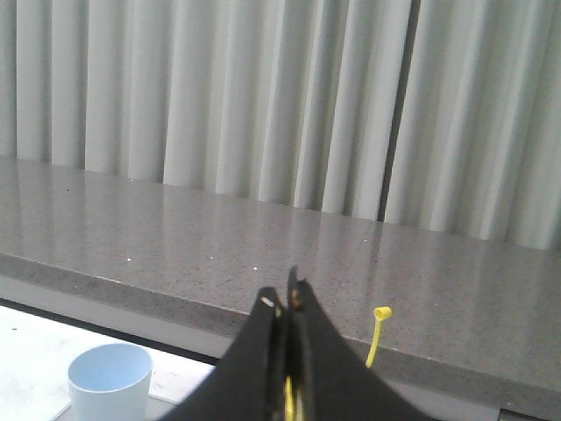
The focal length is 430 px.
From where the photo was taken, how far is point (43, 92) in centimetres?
124.8

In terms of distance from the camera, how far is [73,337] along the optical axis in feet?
2.18

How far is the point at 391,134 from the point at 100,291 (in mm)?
726

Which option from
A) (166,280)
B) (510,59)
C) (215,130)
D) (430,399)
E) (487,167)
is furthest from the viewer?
(215,130)

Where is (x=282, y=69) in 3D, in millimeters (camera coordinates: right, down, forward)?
(11, -308, 1017)

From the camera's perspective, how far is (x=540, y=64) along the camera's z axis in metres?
0.92

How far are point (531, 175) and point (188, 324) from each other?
2.763 ft

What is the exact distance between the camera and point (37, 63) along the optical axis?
47.82 inches

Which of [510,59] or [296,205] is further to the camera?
[296,205]

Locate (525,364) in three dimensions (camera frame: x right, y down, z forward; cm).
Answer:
(30.5, 20.1, 53.6)

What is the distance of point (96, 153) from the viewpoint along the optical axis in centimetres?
121.0

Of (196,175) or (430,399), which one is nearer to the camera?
(430,399)

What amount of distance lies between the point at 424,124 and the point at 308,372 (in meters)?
1.02

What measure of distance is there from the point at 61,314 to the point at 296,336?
2.378ft

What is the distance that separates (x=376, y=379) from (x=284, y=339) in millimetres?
29

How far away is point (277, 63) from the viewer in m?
1.01

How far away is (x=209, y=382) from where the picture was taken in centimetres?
7.1

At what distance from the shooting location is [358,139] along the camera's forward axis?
3.448ft

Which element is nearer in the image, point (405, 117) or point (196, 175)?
point (405, 117)

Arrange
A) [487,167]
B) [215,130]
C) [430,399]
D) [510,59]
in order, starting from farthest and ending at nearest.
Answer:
[215,130] → [487,167] → [510,59] → [430,399]

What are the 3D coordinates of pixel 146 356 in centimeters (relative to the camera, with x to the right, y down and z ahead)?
(-13.1, 15.6, 43.5)

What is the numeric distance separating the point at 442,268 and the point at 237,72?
0.64 metres

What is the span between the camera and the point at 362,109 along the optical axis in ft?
3.38
